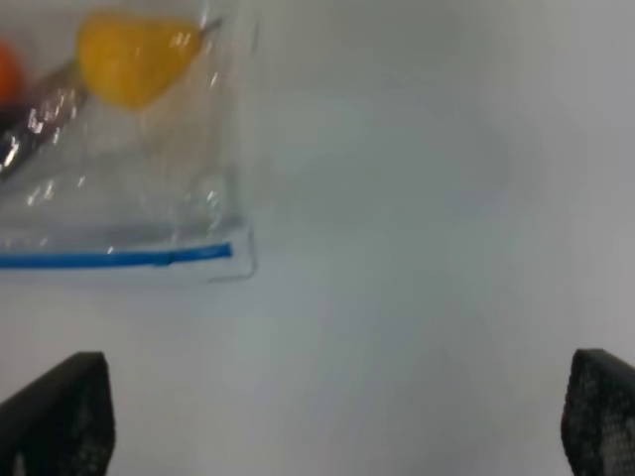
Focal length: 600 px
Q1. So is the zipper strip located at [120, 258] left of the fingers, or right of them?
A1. left

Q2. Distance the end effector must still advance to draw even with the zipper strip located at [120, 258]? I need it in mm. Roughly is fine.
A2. 286

